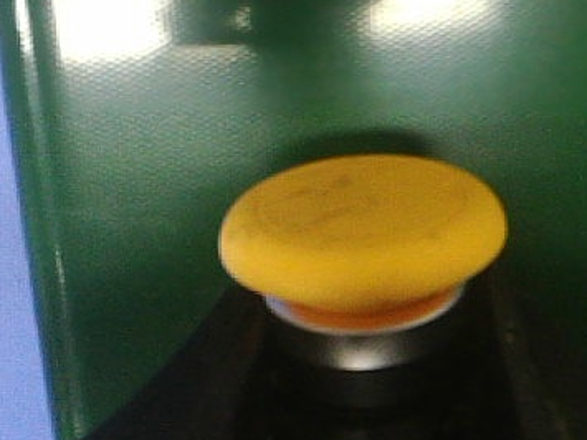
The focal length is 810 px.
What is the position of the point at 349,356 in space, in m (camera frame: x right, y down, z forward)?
(0.007, 0.018, 0.108)

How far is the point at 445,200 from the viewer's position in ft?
0.390

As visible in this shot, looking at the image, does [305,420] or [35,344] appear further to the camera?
[35,344]

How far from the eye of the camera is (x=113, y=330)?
152 mm

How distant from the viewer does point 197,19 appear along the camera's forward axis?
0.443 ft

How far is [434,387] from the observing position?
0.111 meters

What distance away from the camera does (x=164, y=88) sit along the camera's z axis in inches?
5.46

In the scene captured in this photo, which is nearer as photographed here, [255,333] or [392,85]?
[255,333]

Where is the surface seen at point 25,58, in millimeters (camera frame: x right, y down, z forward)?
(-44, -27, 139)

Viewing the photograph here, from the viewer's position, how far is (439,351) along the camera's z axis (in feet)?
0.361

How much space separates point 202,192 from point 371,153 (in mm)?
30

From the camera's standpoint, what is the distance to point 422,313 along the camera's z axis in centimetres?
10.9

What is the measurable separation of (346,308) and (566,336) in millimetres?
64

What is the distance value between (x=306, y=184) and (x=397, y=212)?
0.017 meters

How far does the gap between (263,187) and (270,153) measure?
0.050 feet

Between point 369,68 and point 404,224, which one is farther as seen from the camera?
point 369,68

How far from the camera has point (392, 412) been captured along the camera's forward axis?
0.365 ft

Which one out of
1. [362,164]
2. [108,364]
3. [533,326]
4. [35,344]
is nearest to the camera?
[533,326]

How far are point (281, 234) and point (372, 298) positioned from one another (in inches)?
0.64

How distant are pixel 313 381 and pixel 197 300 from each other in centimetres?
4.3

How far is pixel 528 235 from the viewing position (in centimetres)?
14.6

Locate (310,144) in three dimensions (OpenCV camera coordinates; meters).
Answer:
(0.003, -0.013, 0.140)

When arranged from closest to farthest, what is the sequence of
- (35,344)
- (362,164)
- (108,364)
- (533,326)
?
(533,326)
(362,164)
(108,364)
(35,344)
